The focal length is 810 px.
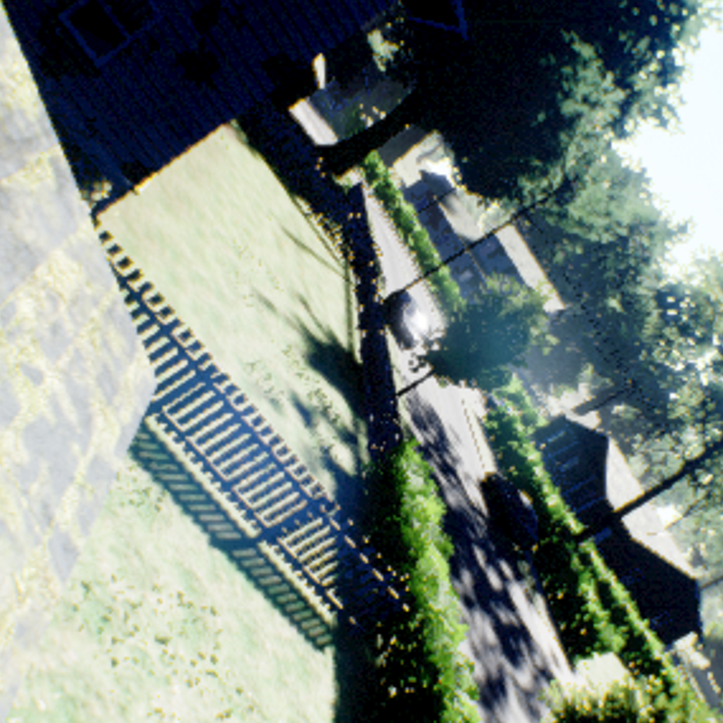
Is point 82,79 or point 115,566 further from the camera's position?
point 82,79

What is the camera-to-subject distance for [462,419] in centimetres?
4715

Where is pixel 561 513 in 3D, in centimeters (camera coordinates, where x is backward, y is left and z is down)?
(-4337, -1095, 833)

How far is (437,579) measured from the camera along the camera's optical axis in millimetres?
17293

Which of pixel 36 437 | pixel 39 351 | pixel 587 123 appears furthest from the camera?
pixel 587 123

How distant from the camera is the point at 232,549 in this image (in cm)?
1390

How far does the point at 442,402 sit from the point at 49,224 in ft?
134

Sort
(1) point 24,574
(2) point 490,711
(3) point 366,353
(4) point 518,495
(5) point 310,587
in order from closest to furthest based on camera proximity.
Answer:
(1) point 24,574
(5) point 310,587
(2) point 490,711
(3) point 366,353
(4) point 518,495

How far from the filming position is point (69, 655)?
9182mm

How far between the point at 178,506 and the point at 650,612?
55.0 meters

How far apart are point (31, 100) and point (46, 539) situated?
6.54ft

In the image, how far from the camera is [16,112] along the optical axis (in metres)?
3.48

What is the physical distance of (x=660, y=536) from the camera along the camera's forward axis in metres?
60.4

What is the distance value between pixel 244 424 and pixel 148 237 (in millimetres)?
6868

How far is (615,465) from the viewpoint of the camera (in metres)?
57.9

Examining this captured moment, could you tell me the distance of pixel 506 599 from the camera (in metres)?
30.4

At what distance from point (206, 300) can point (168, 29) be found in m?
6.56

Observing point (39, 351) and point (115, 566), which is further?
point (115, 566)

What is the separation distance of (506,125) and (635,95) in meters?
12.3

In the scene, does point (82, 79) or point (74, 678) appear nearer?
point (74, 678)

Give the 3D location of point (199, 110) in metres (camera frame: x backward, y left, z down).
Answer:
(-15.74, 3.04, -4.73)

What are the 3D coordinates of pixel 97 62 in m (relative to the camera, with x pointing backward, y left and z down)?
(-15.40, 4.82, -5.48)

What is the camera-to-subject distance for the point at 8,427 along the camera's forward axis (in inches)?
108
